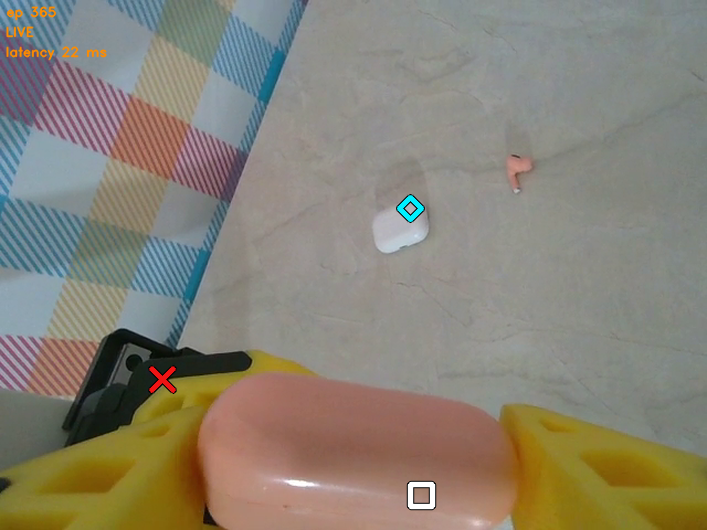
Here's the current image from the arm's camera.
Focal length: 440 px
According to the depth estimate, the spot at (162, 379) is 11.7 cm from the camera.
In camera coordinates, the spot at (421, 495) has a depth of 6.9 cm.
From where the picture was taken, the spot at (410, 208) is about 41.6 cm away.
